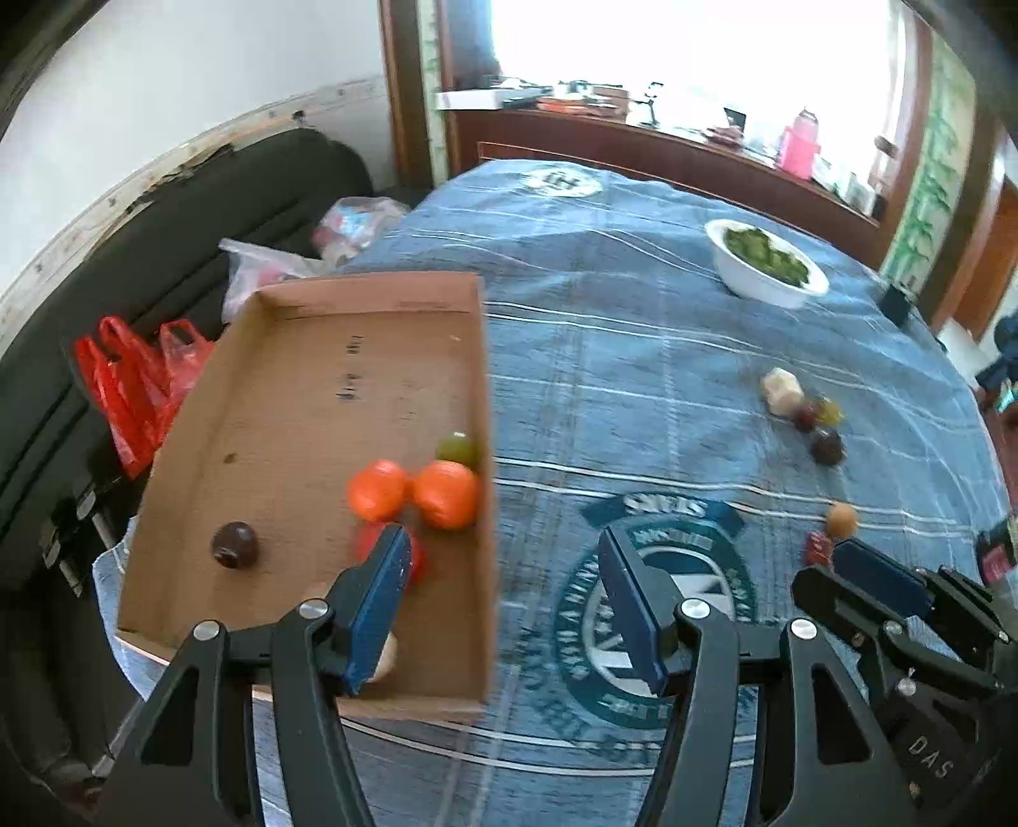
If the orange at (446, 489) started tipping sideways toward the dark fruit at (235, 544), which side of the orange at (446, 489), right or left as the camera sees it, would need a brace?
Left
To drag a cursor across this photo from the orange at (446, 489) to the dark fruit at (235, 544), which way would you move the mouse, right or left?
Left
